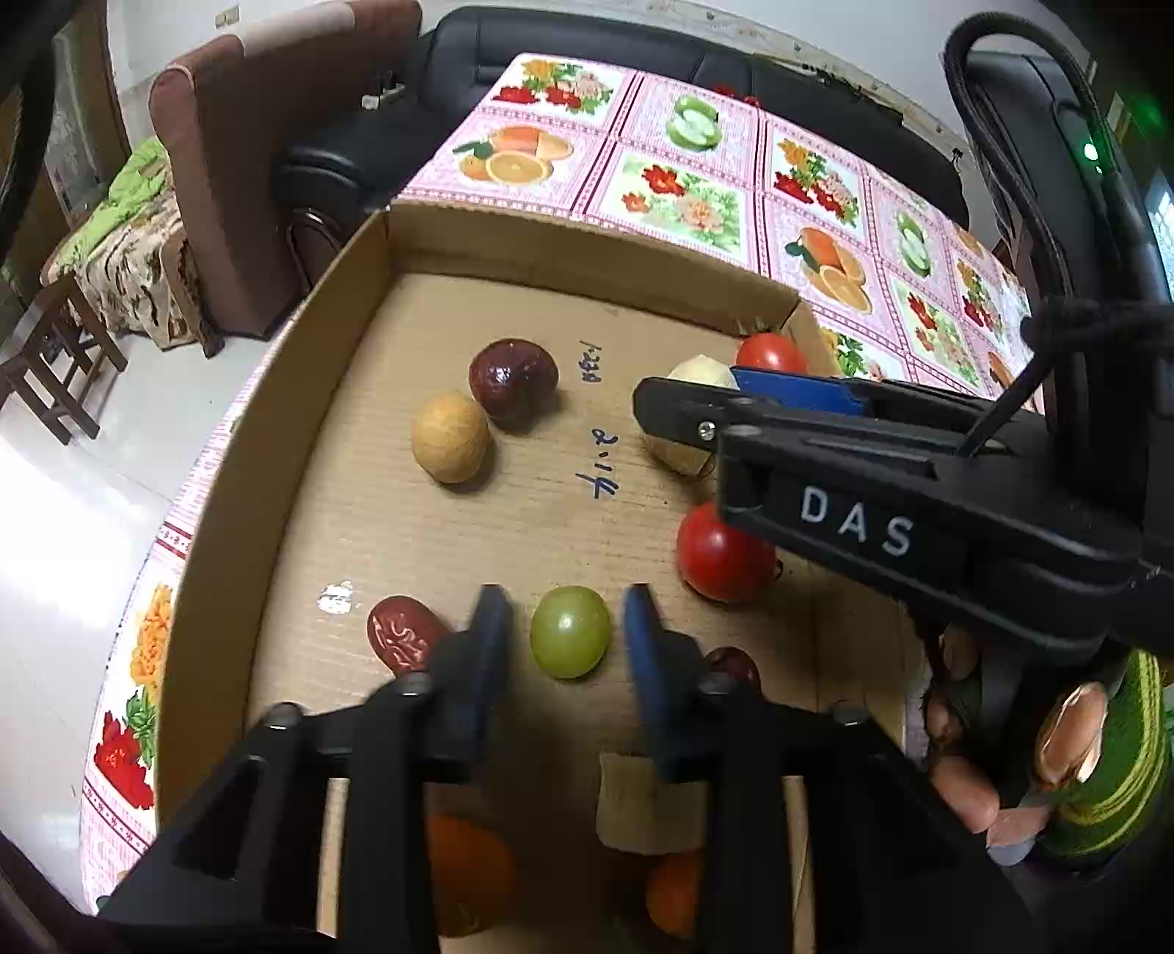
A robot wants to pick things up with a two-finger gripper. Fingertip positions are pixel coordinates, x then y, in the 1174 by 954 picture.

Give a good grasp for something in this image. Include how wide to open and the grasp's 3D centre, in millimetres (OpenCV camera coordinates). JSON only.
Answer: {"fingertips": [[384, 460], [519, 442]], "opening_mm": 46, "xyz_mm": [-37, -10, 146]}

